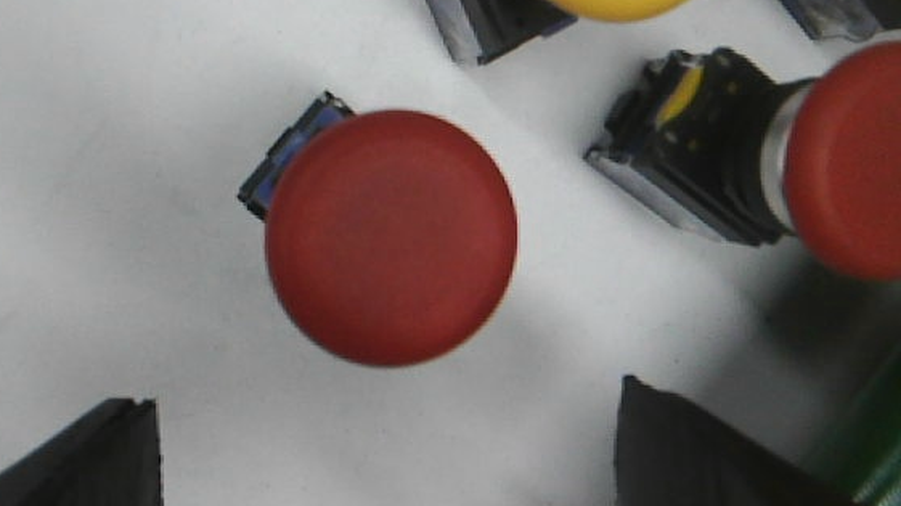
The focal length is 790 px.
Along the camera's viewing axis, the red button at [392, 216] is 0.115 m out.
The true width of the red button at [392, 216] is 0.038 m.
